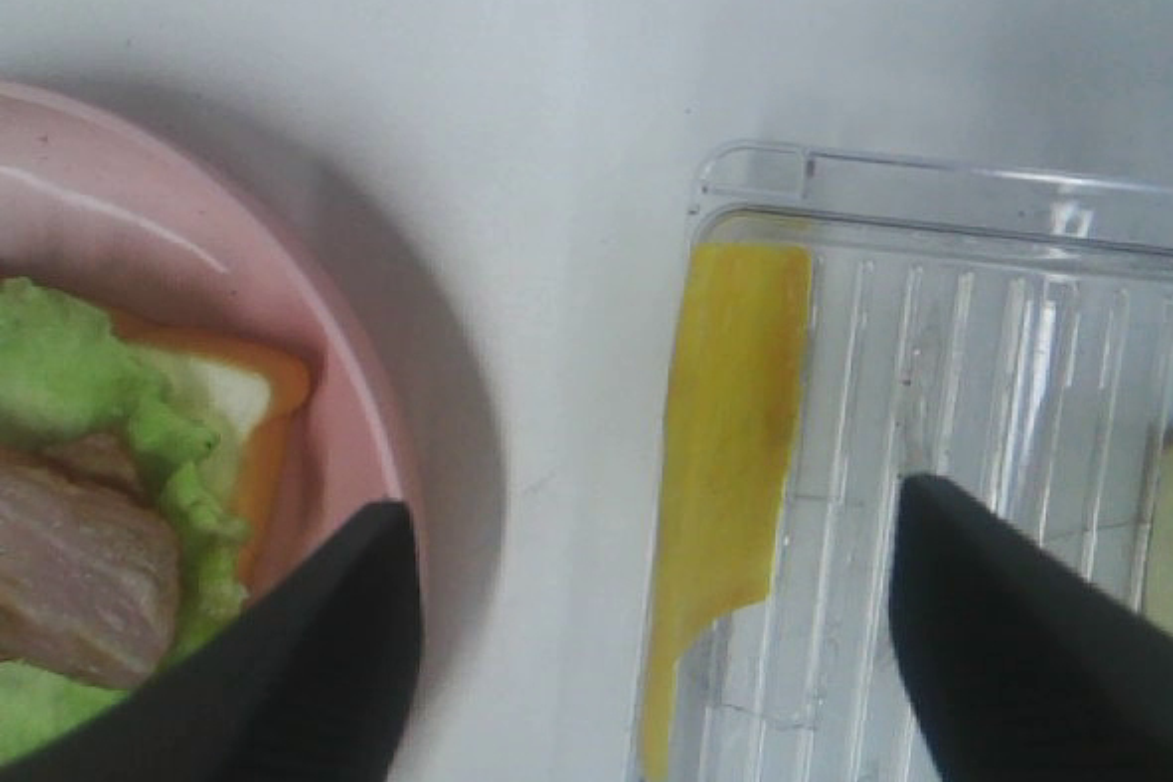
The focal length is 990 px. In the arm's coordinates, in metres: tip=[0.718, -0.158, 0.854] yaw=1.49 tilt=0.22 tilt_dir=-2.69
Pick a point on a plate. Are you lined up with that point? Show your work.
Plate: pixel (112, 217)
Going straight down, the gripper lands at: (658, 453)
Gap right in the picture: about -0.129 m
Gap up in the picture: about 0.030 m
Picture right, in the arm's axes = (cos(yaw), sin(yaw)) = (cos(1.49), sin(1.49)) = (0.081, 0.997)
Picture up, in the arm's axes = (-sin(yaw), cos(yaw)) = (-0.997, 0.081)
Move = gap right * picture right + gap up * picture up = -0.129 * (0.081, 0.997) + 0.030 * (-0.997, 0.081) = (-0.040, -0.126) m
Goal = tip + move = (0.718, -0.158) + (-0.040, -0.126) = (0.678, -0.284) m
Distance to move = sqrt((-0.040)^2 + (-0.126)^2) = 0.132 m
Lined up (within 0.02 m)? 0.132 >= 0.02, so no
